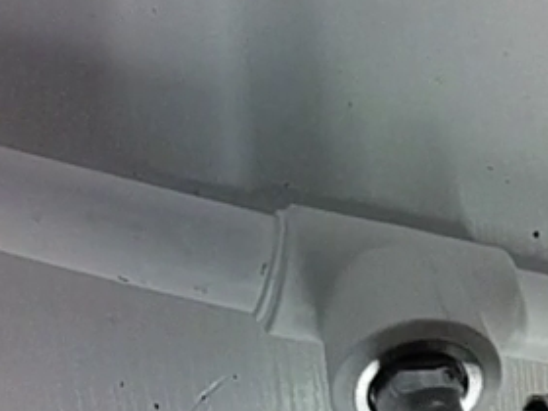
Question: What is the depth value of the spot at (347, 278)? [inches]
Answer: Around 6.0 in.

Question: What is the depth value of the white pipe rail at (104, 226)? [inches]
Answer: Around 6.2 in.

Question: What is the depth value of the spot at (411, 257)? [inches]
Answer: Around 6.0 in.

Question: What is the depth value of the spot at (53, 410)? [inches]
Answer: Around 7.2 in.

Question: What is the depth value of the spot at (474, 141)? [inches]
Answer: Around 7.6 in.

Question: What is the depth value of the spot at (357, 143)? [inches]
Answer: Around 7.5 in.

